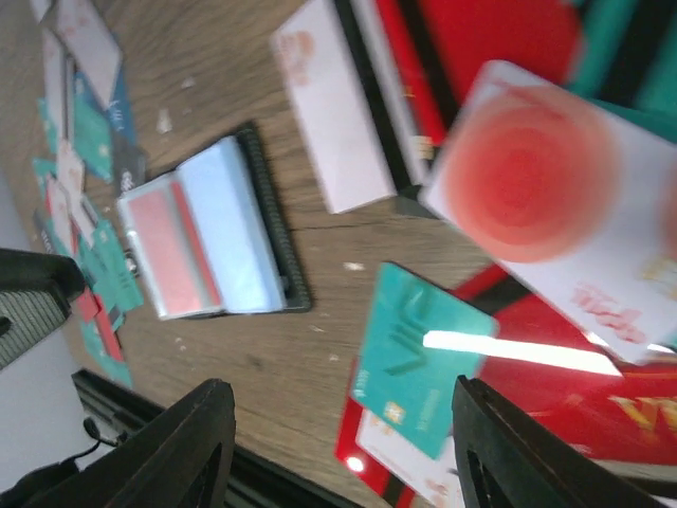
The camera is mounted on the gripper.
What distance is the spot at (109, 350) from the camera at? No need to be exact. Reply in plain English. As far as I can tell, the spot at (109, 350) is 20 in from the camera.
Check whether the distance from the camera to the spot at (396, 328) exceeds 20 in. nope
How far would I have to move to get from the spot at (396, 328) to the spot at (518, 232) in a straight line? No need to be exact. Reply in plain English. The real-world distance between the spot at (396, 328) and the spot at (518, 232) is approximately 3 in.
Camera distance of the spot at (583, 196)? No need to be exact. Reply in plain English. As far as I can tell, the spot at (583, 196) is 5 in from the camera.
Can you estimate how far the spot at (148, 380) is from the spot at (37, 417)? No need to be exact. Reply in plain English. Straight-line distance, the spot at (37, 417) to the spot at (148, 380): 16 in.
